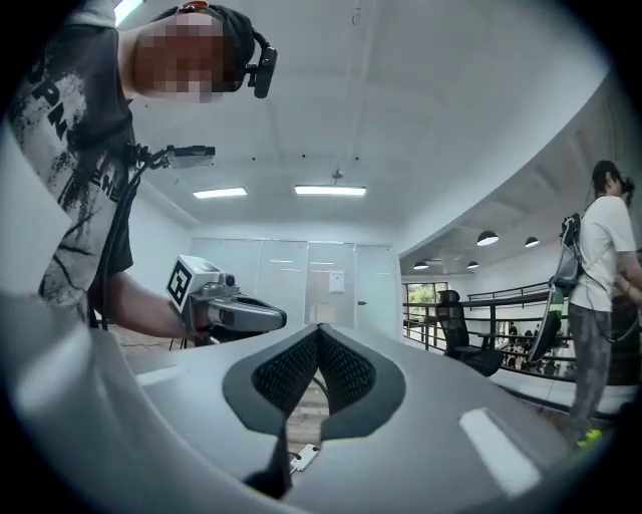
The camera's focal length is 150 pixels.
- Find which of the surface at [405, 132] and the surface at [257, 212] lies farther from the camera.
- The surface at [257, 212]
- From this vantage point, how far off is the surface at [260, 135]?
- Roughly 2.13 meters
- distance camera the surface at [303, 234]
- Roughly 3.32 meters
